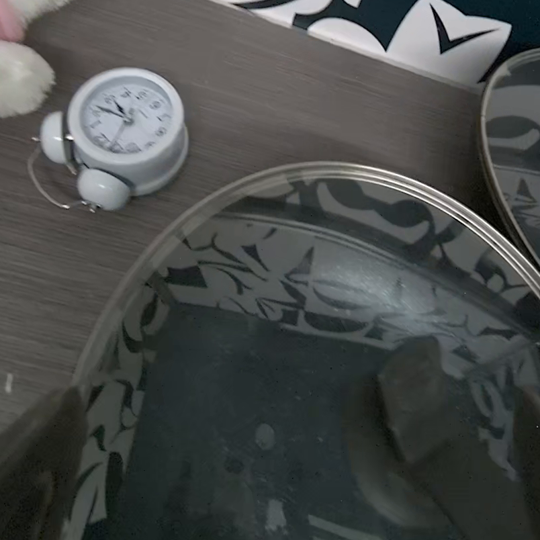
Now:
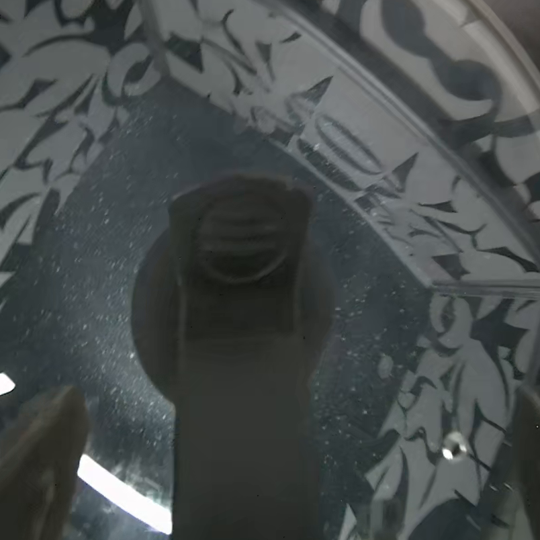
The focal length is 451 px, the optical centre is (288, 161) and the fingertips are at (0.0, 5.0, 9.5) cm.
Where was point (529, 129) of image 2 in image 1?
[459, 231]
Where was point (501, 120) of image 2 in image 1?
[439, 231]
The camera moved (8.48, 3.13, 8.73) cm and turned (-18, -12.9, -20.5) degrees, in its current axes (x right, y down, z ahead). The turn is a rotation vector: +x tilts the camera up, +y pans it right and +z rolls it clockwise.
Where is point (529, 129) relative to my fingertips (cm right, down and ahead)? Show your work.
In image 1: (459, 231)
Lens distortion: small, but non-square pixels can throw off triangulation
Depth by eye ≈ 19.4 cm
Right of the camera = (x − centre x) × depth ÷ focal length = (529 − 288) × 19.4 ÷ 451 = 10.4 cm
Down from the camera = (y − centre y) × depth ÷ focal length = (129 − 161) × 19.4 ÷ 451 = -1.4 cm
From the fingertips = (right, down, depth) − fingertips = (10.4, -1.4, 19.4) − (0.0, 5.0, 9.5) = (10.4, -6.4, 9.9) cm
Would the fingertips close on that exact spot? no
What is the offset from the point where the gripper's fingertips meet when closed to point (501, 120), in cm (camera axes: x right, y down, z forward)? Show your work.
In image 1: (439, 231)
Lens distortion: small, but non-square pixels can throw off triangulation
Depth by eye ≈ 20.2 cm
Right of the camera = (x − centre x) × depth ÷ focal length = (501 − 288) × 20.2 ÷ 451 = 9.5 cm
Down from the camera = (y − centre y) × depth ÷ focal length = (120 − 161) × 20.2 ÷ 451 = -1.8 cm
From the fingertips = (right, down, depth) − fingertips = (9.5, -1.8, 20.2) − (0.0, 5.0, 9.5) = (9.5, -6.8, 10.7) cm
Would the fingertips close on that exact spot? no
